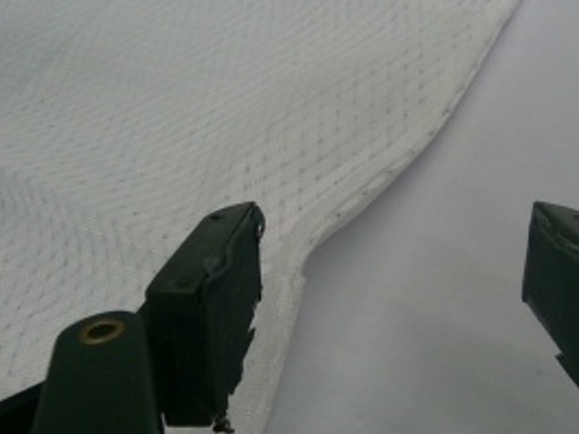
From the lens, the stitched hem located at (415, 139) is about 0.185 m away.
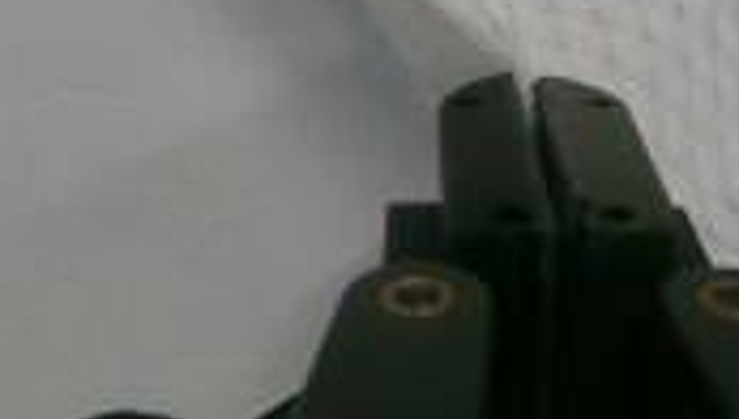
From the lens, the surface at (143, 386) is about 0.110 m away.
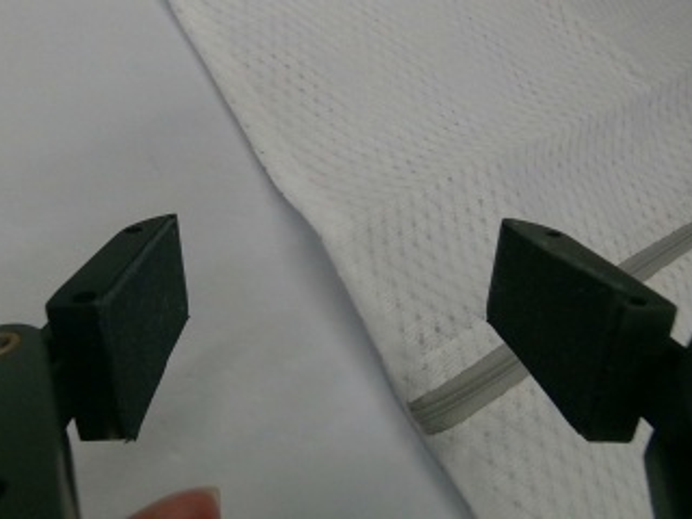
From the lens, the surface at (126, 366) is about 0.075 m away.
